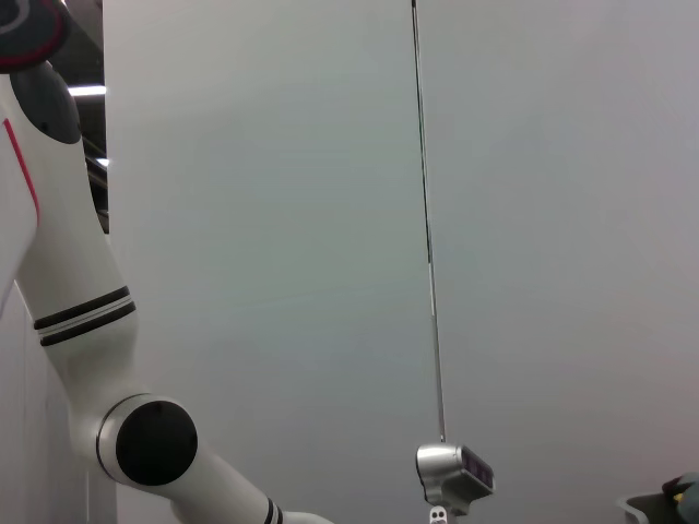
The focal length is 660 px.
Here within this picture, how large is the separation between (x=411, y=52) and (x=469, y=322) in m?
0.33

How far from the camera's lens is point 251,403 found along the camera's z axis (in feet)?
2.48

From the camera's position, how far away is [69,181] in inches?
16.98

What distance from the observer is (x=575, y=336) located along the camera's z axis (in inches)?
29.69

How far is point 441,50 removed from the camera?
788 mm

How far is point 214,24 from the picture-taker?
0.80 metres

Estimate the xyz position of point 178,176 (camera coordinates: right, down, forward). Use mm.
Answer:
(-209, -103, 781)

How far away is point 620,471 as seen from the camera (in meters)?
0.74

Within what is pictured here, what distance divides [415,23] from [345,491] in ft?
1.80

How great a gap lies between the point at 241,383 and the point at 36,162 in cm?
40.4

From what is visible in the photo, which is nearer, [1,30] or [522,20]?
[1,30]

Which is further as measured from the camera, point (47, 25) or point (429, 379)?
point (429, 379)

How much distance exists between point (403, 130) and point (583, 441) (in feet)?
1.34

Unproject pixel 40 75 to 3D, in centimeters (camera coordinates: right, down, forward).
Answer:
(-20.3, -12.1, 42.9)

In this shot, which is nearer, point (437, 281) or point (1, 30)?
point (1, 30)

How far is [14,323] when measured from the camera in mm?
2079

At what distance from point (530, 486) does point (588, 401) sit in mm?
115

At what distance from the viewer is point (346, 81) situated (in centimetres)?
78.7

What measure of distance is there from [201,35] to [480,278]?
0.44 m

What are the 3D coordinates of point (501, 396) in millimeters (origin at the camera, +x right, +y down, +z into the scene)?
(164, 150, 750)

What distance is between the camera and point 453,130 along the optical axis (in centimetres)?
77.9
